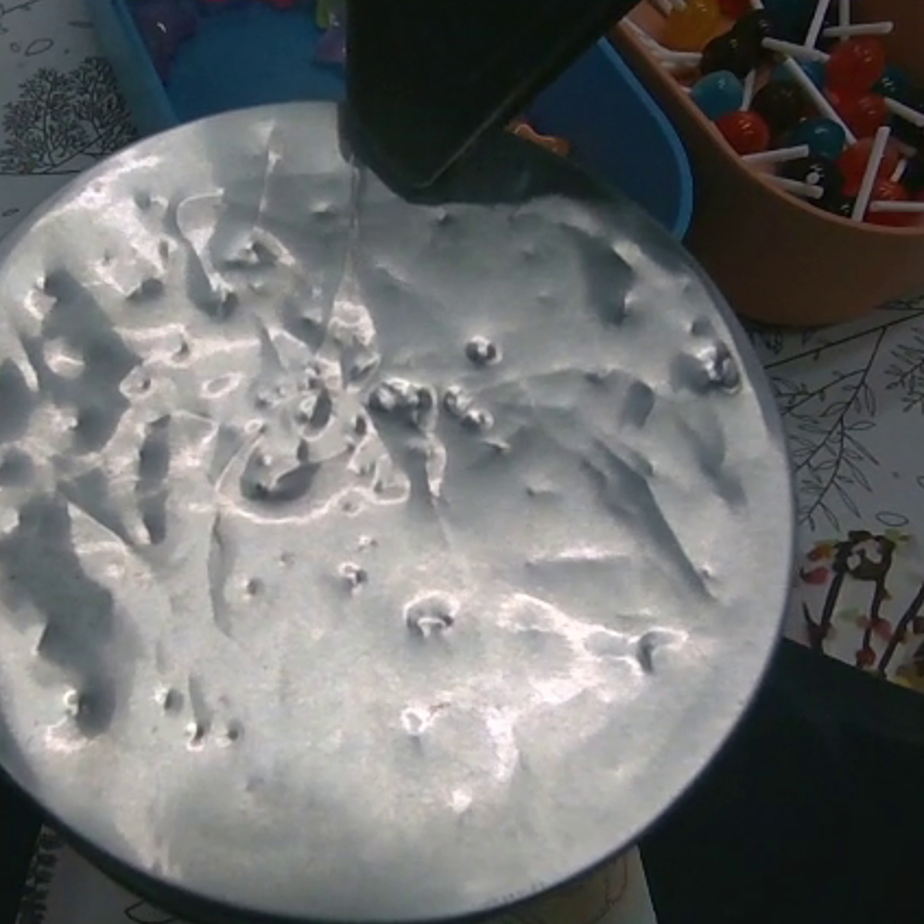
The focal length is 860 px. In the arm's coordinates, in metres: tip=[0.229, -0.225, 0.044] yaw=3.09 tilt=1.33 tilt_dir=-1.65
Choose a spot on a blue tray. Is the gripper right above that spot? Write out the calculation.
Blue tray: pixel (245, 57)
Going straight down, the gripper lands at: (335, 568)
Offset right in the picture: about -0.024 m
Offset up in the picture: about 0.153 m
Picture right, in the arm's axes = (cos(yaw), sin(yaw)) = (cos(3.09), sin(3.09)) = (-0.999, 0.052)
Picture up, in the arm's axes = (-sin(yaw), cos(yaw)) = (-0.052, -0.999)
Move = offset right * picture right + offset up * picture up = -0.024 * (-0.999, 0.052) + 0.153 * (-0.052, -0.999) = (0.016, -0.154) m
New position = tip + move = (0.229, -0.225) + (0.016, -0.154) = (0.245, -0.379) m
Length of the move = sqrt(0.016^2 + (-0.154)^2) = 0.155 m
Lined up (within 0.02 m)? 0.155 >= 0.02, so no
